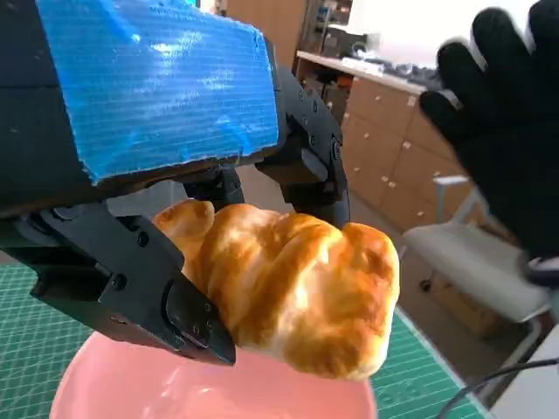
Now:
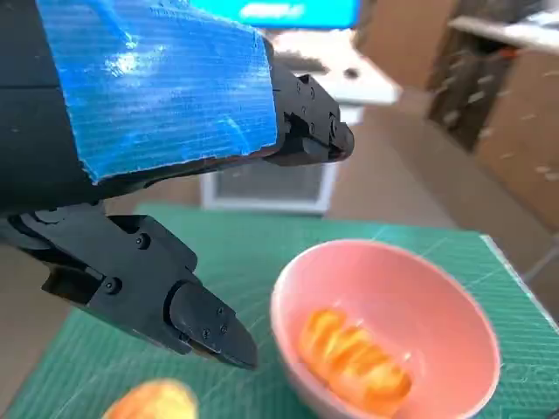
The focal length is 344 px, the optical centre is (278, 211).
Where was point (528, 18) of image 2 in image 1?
[354, 54]
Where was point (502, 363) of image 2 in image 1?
[374, 389]
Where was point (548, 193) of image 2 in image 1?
[393, 198]
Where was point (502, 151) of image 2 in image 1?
[353, 165]
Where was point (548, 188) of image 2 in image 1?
[392, 194]
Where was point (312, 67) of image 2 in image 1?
hidden
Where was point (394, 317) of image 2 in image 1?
[249, 370]
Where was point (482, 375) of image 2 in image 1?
out of view
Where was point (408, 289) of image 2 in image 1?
hidden
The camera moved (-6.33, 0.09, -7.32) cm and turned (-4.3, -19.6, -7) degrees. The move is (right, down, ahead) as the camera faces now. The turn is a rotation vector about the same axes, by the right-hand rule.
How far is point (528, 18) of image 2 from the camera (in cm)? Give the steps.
Match in image 1: (354, 54)
Lens distortion: small
With the camera's turn undone = (354, 54) rotated by (4.3, 19.6, 7) degrees = (526, 12)
Shift in y = 12 − 18 = -6 px, too small to triangulate
Depth ≈ 240.9 cm
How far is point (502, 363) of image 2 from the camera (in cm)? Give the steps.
Match in image 1: (374, 389)
Lens distortion: small
With the camera's turn undone = (374, 389) rotated by (4.3, 19.6, 7) degrees = (487, 402)
Shift in y = 402 − 363 = 39 px
Pixels from centre = 402 − 211 = 191 px
Depth = (focal length × move down − pixels from centre × move ahead) / shift = (344 × 0.09 − 191 × (-7.32)) / 39 = (30.96 − (-1398.12)) / 39 = 1429.08 / 39 = 36.6 cm
